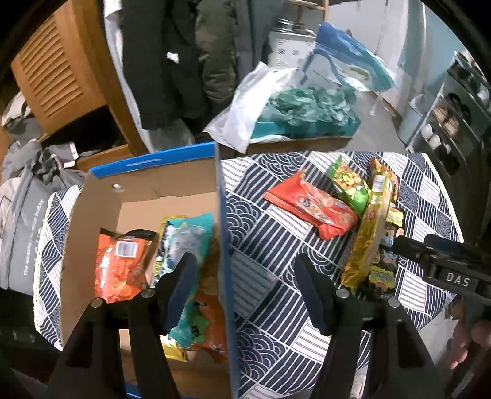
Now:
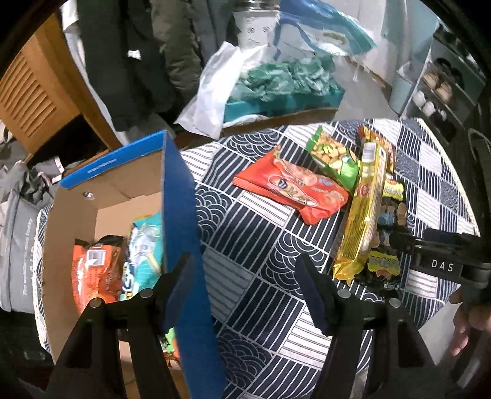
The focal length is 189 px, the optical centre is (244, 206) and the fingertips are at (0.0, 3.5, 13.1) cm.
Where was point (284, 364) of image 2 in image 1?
[295, 358]
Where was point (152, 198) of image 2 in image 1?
[183, 200]
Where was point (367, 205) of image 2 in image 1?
[373, 227]
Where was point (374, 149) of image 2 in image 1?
[383, 181]
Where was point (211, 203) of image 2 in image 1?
[243, 212]
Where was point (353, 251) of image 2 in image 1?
[358, 264]
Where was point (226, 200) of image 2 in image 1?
[257, 211]
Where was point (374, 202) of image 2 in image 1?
[378, 225]
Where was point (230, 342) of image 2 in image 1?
[250, 336]
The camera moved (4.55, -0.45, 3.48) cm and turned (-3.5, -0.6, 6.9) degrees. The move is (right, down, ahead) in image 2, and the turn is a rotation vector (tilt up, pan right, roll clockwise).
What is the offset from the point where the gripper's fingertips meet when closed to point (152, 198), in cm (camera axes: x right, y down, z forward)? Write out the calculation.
In image 1: (183, 200)
Lens distortion: too large to triangulate
Estimated depth ≈ 27.7 cm
Right of the camera ≈ -14.7 cm
Down from the camera ≈ -1.3 cm
From the fingertips = (right, down, depth) - fingertips = (-14.7, -1.3, 27.7) - (0.0, 3.5, 13.1) = (-14.7, -4.8, 14.6) cm
Would the fingertips close on that exact spot? no
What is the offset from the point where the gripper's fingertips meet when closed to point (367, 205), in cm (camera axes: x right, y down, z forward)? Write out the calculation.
In image 1: (373, 227)
Lens distortion: too large to triangulate
Estimated depth ≈ 19.5 cm
Right of the camera ≈ 15.1 cm
Down from the camera ≈ -0.2 cm
From the fingertips = (right, down, depth) - fingertips = (15.1, -0.2, 19.5) - (0.0, 3.5, 13.1) = (15.1, -3.7, 6.4) cm
Would the fingertips close on that exact spot? no
